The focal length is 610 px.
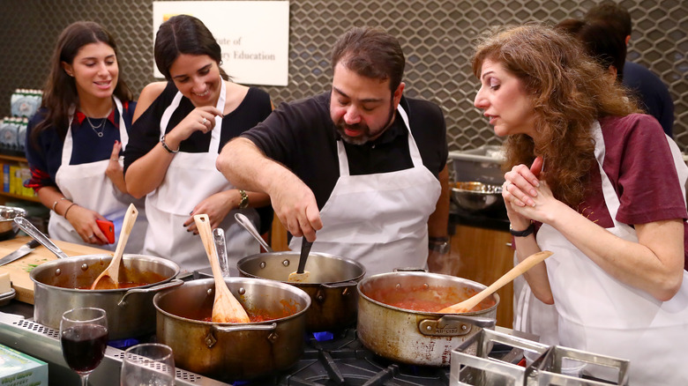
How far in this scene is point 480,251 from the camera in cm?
331

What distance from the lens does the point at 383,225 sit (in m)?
2.23

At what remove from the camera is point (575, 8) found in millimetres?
3502

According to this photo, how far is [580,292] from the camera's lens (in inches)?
63.3

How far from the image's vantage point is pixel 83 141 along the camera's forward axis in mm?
2898

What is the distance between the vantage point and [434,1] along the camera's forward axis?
3.96 meters

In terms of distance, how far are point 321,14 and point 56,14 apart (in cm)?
299

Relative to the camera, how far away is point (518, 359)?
127 cm

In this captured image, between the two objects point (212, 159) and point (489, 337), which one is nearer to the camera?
point (489, 337)

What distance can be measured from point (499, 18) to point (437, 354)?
9.49ft

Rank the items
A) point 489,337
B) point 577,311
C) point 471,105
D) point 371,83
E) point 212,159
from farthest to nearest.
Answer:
1. point 471,105
2. point 212,159
3. point 371,83
4. point 577,311
5. point 489,337

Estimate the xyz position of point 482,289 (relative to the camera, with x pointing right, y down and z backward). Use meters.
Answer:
(0.36, 0.25, -1.59)

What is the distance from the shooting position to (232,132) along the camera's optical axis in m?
2.52

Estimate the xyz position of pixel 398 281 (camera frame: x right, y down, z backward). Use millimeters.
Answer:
(149, 244, -1670)

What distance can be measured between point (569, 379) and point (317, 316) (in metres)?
0.65

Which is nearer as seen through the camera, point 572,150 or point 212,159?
point 572,150

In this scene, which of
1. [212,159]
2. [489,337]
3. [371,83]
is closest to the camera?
[489,337]

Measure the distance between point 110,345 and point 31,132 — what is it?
190 cm

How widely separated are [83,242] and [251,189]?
1.37 m

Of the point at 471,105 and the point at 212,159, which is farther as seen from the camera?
the point at 471,105

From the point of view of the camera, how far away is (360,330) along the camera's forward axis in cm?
146

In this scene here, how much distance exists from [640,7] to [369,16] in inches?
67.5

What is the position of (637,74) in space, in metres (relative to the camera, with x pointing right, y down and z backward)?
(1.50, -0.61, -3.10)
